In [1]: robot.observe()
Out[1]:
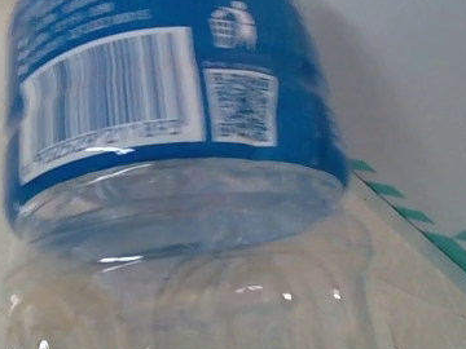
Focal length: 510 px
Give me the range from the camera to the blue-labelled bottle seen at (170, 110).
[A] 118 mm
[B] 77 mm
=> [B]
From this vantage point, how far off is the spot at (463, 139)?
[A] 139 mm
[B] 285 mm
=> [A]
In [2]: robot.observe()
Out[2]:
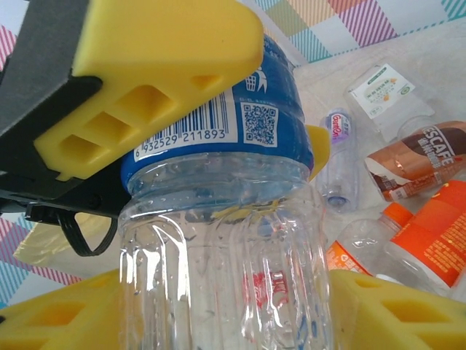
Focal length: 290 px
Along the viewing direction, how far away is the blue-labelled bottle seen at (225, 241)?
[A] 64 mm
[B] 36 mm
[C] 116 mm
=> [A]
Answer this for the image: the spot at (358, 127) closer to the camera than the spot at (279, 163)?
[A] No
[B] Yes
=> [A]
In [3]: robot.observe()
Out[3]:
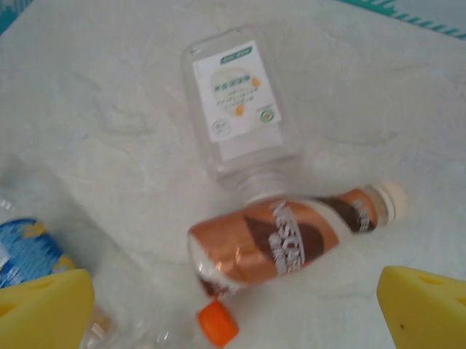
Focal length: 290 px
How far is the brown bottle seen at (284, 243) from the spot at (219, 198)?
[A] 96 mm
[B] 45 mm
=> [A]
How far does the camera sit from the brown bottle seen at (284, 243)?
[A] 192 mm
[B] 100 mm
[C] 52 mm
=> [A]
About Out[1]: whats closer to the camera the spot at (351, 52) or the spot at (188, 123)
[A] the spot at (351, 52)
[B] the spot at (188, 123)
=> [B]
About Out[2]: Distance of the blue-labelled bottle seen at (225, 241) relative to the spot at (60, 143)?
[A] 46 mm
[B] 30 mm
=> [A]
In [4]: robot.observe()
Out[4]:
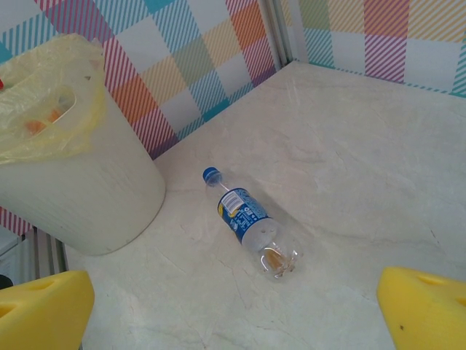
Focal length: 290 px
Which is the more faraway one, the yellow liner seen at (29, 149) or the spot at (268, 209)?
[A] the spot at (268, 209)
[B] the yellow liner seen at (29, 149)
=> [A]
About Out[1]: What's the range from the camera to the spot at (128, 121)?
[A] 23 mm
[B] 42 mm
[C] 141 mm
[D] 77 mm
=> [D]
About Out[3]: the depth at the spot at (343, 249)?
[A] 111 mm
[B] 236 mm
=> [B]
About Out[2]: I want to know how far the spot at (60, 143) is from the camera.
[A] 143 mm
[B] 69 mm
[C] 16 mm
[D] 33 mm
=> [B]
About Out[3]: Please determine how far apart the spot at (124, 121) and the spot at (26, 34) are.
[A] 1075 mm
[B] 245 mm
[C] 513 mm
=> [B]
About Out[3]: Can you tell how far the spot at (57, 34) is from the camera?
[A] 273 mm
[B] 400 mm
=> [B]
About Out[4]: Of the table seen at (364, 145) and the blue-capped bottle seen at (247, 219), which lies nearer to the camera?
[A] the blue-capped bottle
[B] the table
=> [A]
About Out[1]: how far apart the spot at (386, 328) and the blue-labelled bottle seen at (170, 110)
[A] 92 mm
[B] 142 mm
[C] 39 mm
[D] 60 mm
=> [A]
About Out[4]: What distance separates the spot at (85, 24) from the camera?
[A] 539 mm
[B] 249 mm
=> [A]
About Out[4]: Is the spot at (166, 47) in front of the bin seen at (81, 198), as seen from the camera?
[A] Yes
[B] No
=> [B]
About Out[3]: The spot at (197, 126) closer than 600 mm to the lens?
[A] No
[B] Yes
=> [B]
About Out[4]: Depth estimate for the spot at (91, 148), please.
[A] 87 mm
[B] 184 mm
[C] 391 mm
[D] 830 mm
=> [C]
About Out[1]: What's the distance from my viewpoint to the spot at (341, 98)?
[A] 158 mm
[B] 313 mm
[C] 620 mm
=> [A]
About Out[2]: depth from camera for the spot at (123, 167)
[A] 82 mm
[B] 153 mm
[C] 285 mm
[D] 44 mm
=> [A]
